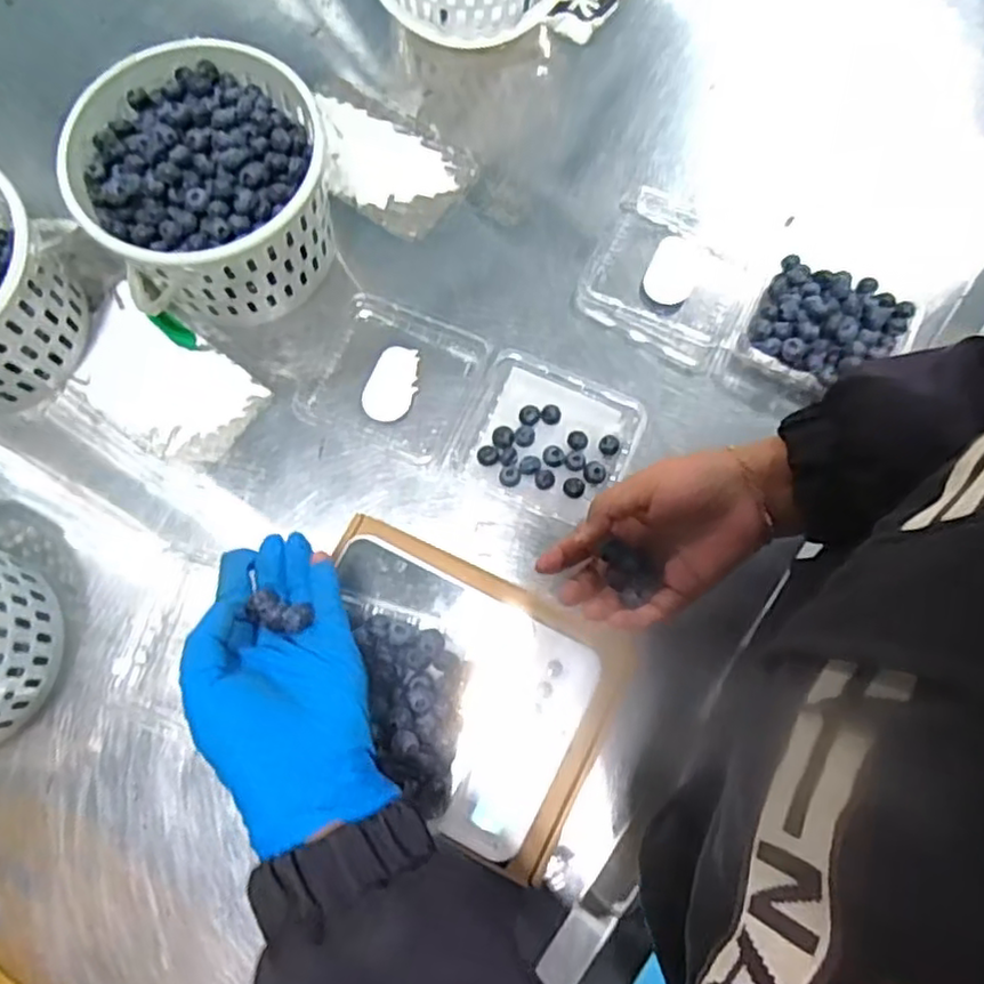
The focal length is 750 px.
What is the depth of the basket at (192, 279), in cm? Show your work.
Endpoints: (195, 37), (195, 318)
Actual size ≈ 21.2 cm
Size in pixels = 318 - 37 = 281 px
Depth = focal length × actual size / size in pixels = 750 × 21.2 / 281 = 56.6 cm
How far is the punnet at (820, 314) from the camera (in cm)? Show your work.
Endpoints: (769, 283), (891, 354)
Actual size ≈ 11.1 cm
Size in pixels = √((891 - 769)² + (354 - 283)²) = 141 px
Depth = focal length × actual size / size in pixels = 750 × 11.1 / 141 = 59.0 cm
